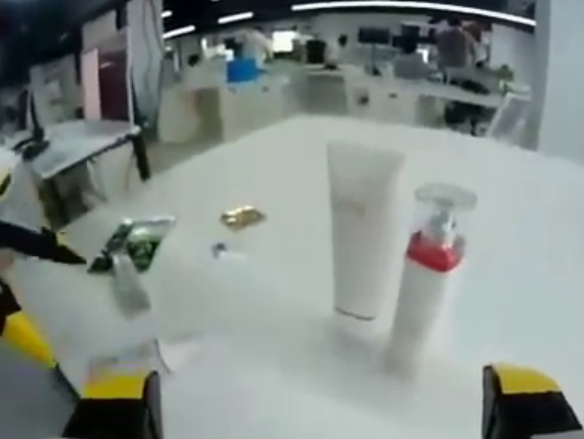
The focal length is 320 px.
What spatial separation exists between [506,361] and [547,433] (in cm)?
26.7

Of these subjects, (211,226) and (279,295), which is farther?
(211,226)

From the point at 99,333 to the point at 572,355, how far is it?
54.7 cm

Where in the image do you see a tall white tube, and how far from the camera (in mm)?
[364,229], 236 mm

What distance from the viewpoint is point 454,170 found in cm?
68.9

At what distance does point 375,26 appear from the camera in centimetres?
403.4

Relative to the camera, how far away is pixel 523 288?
325 mm

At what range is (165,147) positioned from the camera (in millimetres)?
3613

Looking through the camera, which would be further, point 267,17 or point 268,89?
point 267,17

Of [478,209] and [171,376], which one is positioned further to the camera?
[478,209]

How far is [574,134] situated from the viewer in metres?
1.806

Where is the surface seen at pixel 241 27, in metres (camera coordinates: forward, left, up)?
(4.437, 0.872, 3.105)

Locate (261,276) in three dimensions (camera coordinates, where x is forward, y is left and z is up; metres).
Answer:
(0.396, 0.039, -0.072)

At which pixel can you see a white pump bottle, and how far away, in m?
(423,277), 0.207 m

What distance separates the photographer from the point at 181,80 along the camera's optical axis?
3.477 meters

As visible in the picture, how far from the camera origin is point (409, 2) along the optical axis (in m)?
3.642

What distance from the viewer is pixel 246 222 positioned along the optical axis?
0.518 m

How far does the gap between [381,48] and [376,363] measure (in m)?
4.905

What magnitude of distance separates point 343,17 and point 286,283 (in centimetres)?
497.4
